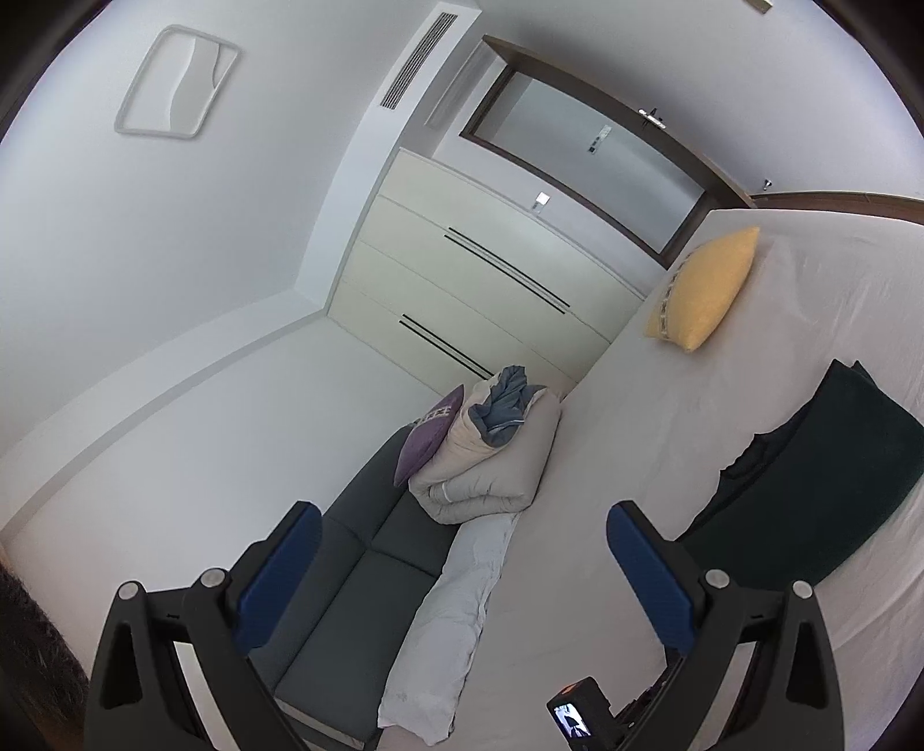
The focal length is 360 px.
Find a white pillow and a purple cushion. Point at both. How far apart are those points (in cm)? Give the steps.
White pillow: pixel (455, 612), depth ≈ 107.2 cm
Purple cushion: pixel (427, 438), depth ≈ 151.7 cm
Difference across the image ≈ 58.1 cm
Depth difference = 151.7 − 107.2 = 44.5 cm
Distance = √(difference across the image² + depth difference²) = √(58.1² + 44.5²) = 73.2 cm
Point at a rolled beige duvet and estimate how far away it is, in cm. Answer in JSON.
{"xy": [491, 468], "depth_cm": 141.9}
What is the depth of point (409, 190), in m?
2.33
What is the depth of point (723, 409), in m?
0.59
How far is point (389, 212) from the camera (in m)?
2.44
